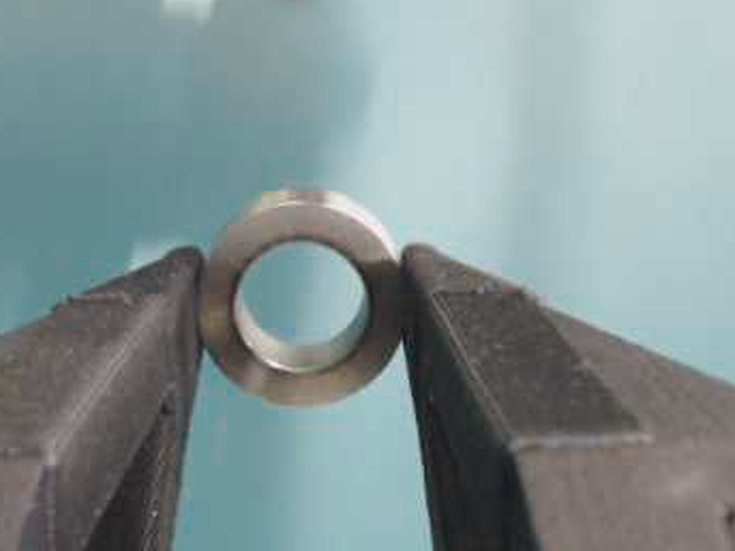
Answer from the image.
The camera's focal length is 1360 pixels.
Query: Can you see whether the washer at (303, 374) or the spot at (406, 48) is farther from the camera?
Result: The spot at (406, 48) is further.
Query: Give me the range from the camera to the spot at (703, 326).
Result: The depth is 12.9 inches.
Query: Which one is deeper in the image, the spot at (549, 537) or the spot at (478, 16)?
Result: The spot at (478, 16), by depth.
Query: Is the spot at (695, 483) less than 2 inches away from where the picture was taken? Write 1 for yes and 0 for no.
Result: 0
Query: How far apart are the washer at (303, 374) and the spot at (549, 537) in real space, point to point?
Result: Approximately 3.5 inches.
